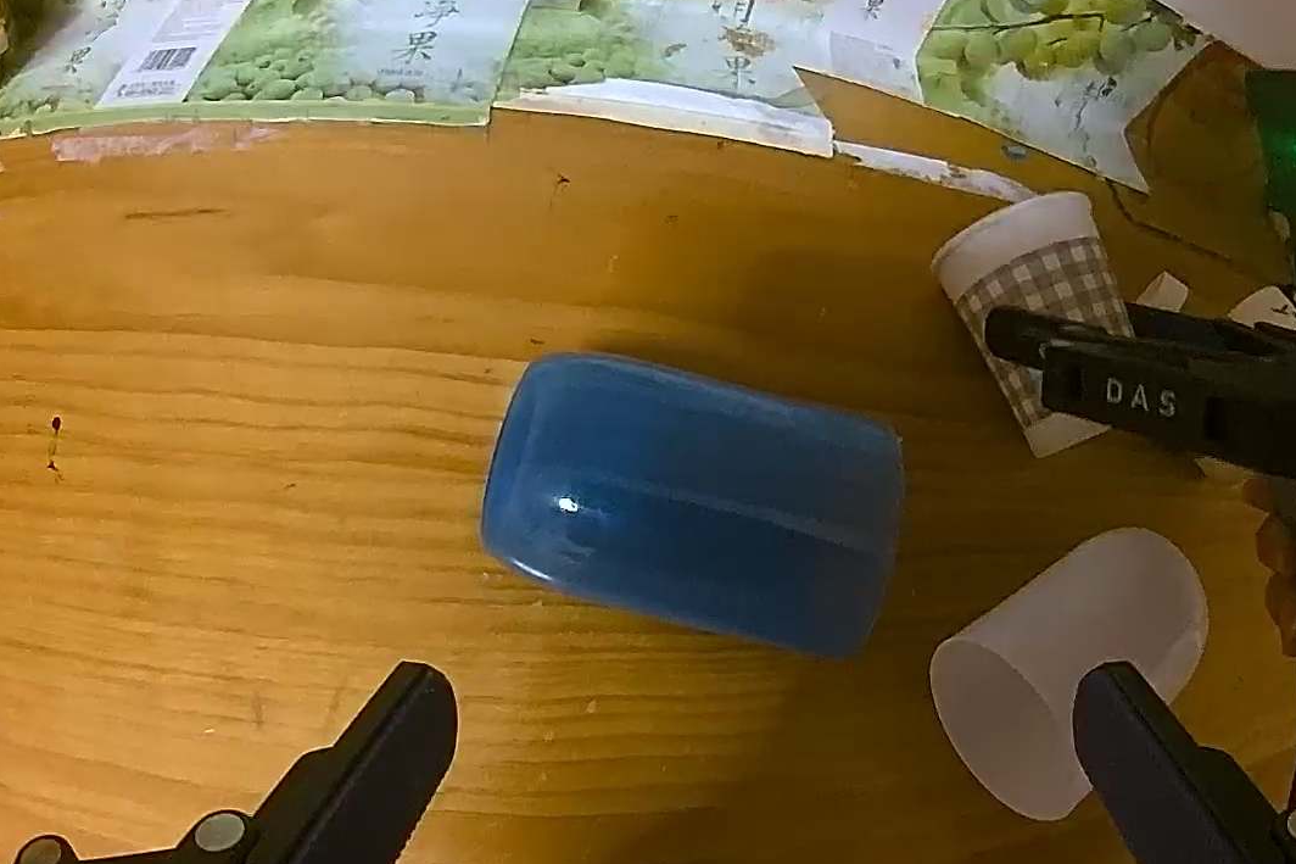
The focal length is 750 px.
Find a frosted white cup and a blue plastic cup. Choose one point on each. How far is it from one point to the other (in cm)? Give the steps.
Frosted white cup: at (1062, 665), depth ≈ 18.6 cm
Blue plastic cup: at (691, 501), depth ≈ 17.4 cm
Offset in the image plane ≈ 10.9 cm
Depth offset = 18.6 − 17.4 = 1.2 cm
Total distance = √(offset in the image plane² + depth offset²) = √(10.9² + 1.2²) = 11.0 cm
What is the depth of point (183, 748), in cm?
15.7
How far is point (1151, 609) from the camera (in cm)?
20.6
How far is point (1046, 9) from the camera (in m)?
0.331
